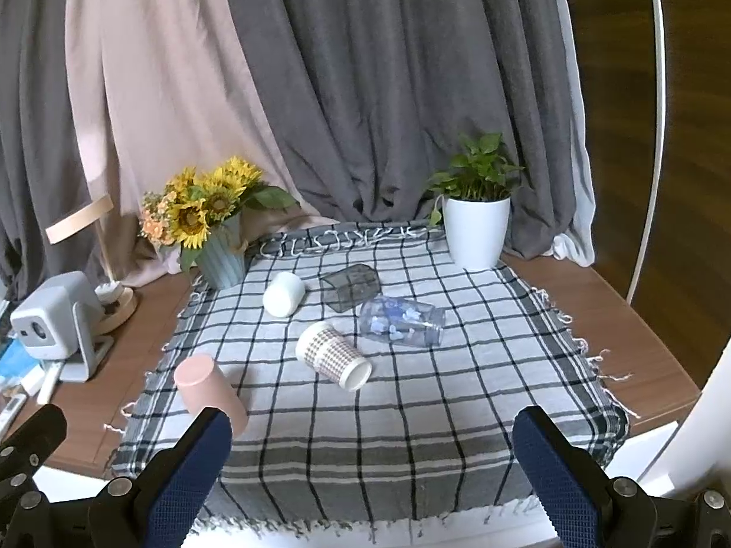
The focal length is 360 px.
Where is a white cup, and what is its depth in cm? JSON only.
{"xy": [282, 298], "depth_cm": 63.0}
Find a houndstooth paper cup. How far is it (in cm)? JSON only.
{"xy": [324, 348], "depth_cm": 49.0}
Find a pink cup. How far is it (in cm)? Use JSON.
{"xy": [203, 386], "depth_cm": 38.9}
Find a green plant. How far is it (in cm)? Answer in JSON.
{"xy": [482, 173], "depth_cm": 61.4}
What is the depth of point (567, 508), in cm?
6.9
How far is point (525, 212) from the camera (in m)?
0.73
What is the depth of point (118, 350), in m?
0.63
